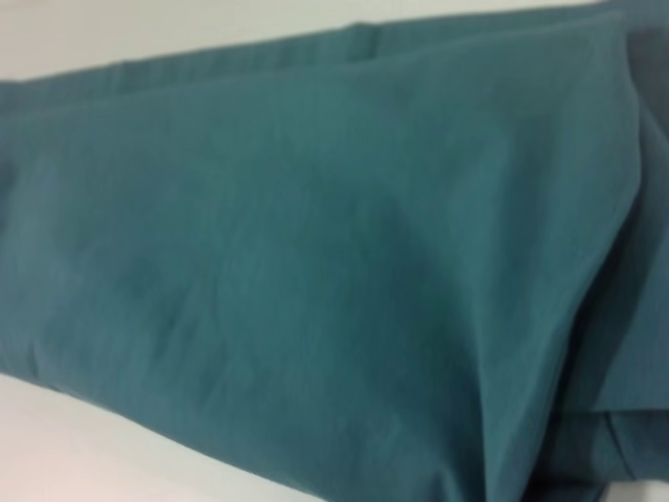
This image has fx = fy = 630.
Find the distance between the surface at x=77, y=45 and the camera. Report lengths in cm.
roughly 48.7 cm
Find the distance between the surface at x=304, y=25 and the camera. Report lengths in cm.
roughly 36.1 cm
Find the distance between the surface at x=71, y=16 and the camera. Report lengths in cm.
roughly 51.6 cm
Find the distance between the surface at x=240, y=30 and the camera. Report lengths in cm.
roughly 39.0 cm
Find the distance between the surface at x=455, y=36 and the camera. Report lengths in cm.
roughly 30.1 cm
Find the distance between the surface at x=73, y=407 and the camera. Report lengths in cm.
roughly 32.4 cm
